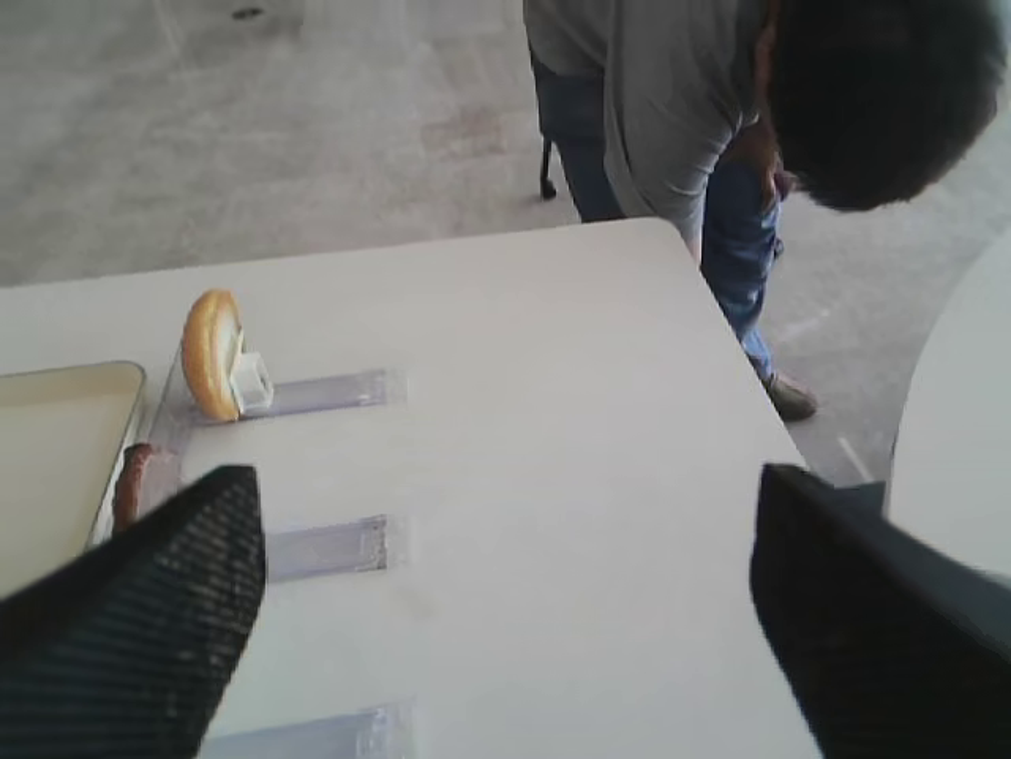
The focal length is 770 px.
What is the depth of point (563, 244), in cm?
76.6
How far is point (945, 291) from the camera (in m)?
1.996
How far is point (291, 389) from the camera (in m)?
0.616
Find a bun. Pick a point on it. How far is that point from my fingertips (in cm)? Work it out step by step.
Where the fingertips would meet: at (507, 513), depth ≈ 12.2 cm
Bun: at (212, 332), depth ≈ 53.5 cm
Ahead = object depth − fingertip depth = 53.5 − 12.2 = 41.3 cm
Right of the fingertips ≈ -20.5 cm
Down from the fingertips ≈ -4.0 cm
Total distance = √(ahead² + right² + down²) = √(41.3² + (-20.5)² + (-4.0)²) = 46.3 cm
